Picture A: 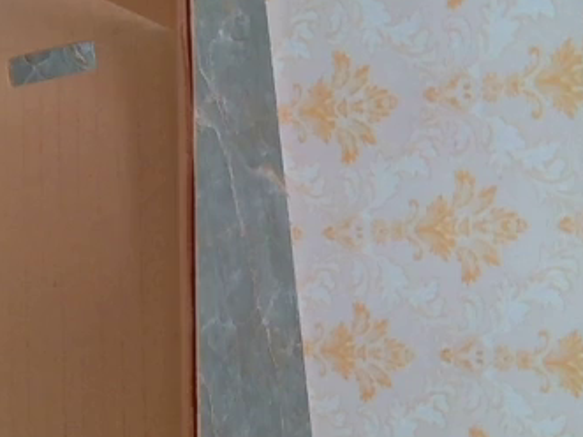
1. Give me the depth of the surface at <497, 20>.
Around 35.8 cm.
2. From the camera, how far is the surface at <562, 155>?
Around 35.7 cm.
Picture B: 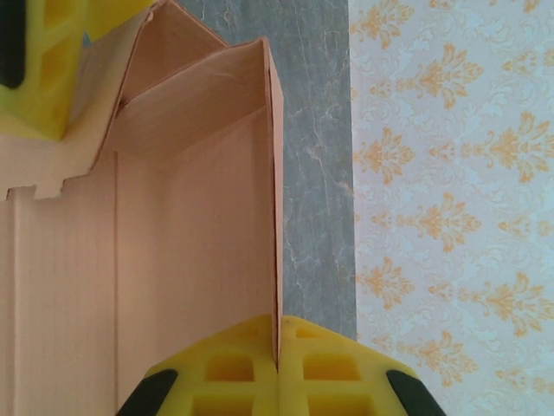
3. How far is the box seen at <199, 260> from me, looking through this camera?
Around 15.5 cm.
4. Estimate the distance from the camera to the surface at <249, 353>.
Around 7.1 cm.
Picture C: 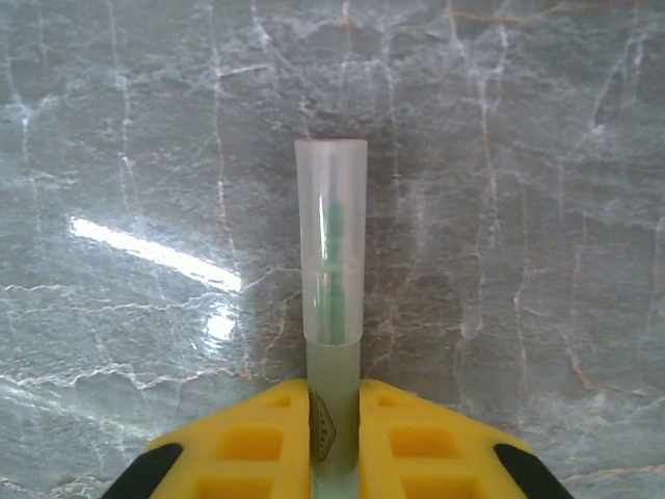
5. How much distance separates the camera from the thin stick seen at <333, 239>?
Around 7.4 cm.
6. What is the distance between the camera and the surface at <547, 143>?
Around 7.7 cm.
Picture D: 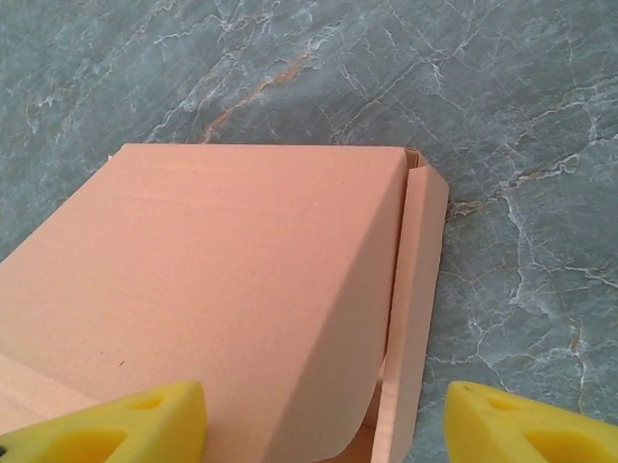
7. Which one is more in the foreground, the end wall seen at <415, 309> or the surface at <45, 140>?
The end wall seen at <415, 309>.
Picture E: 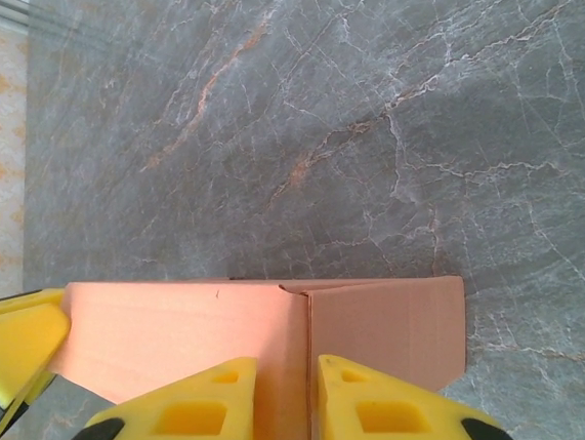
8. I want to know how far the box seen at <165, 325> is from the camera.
Around 12.6 cm.
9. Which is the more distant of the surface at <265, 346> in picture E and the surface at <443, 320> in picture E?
The surface at <443, 320> in picture E.
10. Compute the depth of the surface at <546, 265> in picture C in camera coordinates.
Around 8.3 cm.
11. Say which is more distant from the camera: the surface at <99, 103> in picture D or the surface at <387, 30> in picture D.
The surface at <99, 103> in picture D.
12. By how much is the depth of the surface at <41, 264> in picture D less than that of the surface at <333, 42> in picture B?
18.0 cm.
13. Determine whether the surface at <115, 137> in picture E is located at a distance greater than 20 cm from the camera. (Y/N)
Y.
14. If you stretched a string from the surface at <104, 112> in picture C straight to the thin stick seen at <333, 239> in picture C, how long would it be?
Around 5.1 cm.
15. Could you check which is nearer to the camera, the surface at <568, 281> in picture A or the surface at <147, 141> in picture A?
The surface at <147, 141> in picture A.
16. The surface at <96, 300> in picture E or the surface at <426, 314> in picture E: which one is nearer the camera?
The surface at <426, 314> in picture E.
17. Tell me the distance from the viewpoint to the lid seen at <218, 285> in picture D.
Around 12.6 cm.
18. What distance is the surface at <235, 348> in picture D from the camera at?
Around 11.0 cm.
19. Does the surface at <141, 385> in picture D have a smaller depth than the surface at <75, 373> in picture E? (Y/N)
Y.
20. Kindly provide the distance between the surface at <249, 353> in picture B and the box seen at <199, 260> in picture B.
Around 8.9 cm.
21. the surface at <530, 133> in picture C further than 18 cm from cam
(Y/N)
N.
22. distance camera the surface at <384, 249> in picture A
Around 39.9 cm.
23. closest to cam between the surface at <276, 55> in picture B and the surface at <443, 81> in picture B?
The surface at <276, 55> in picture B.
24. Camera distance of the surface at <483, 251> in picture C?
Around 8.3 cm.
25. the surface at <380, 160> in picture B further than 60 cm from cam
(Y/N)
N.
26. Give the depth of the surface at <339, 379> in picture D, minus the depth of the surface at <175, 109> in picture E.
-20.4 cm.
